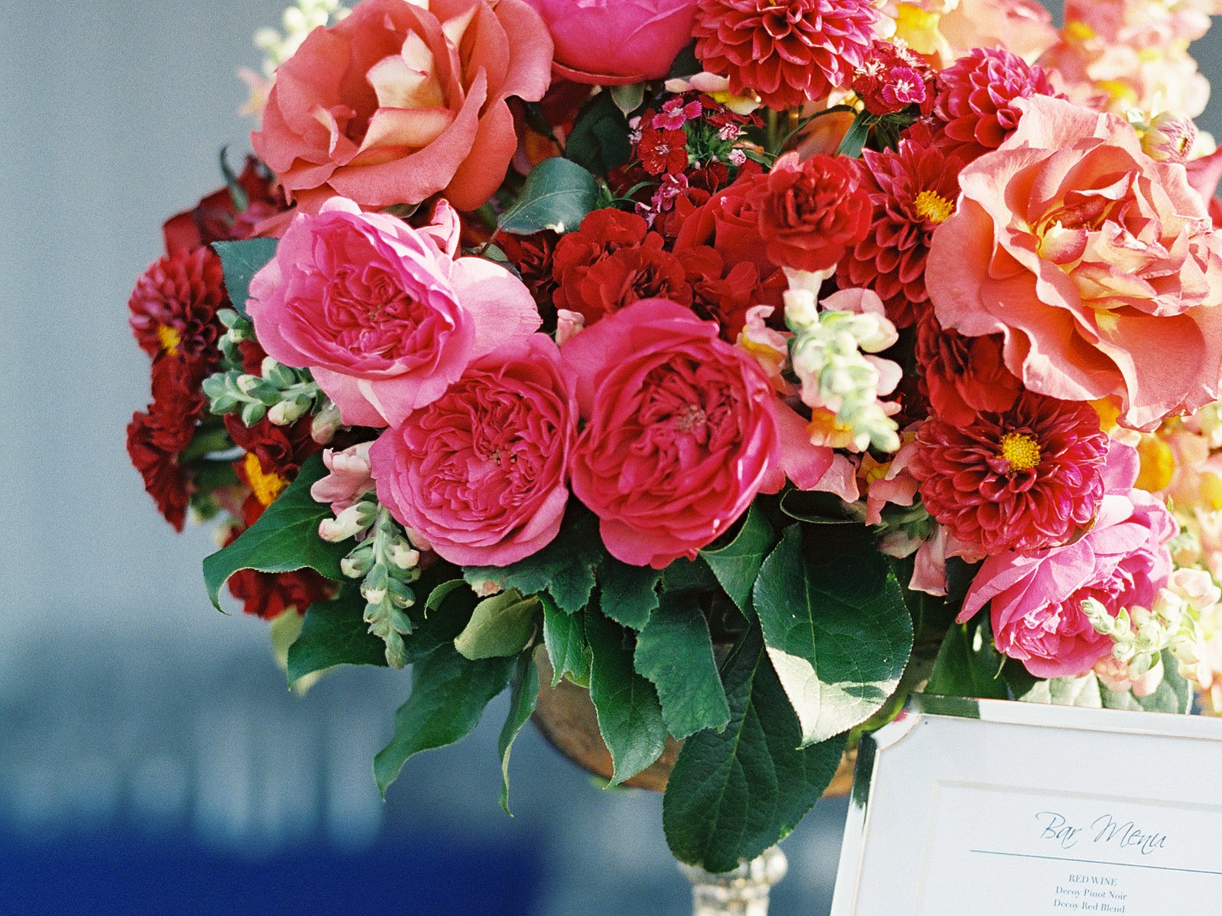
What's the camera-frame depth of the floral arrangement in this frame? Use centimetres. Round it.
82 cm
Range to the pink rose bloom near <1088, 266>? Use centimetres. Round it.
80 cm
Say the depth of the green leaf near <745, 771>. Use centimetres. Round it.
86 cm
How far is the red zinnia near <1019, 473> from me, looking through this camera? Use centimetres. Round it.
82 cm
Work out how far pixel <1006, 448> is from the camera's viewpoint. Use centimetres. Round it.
82 cm
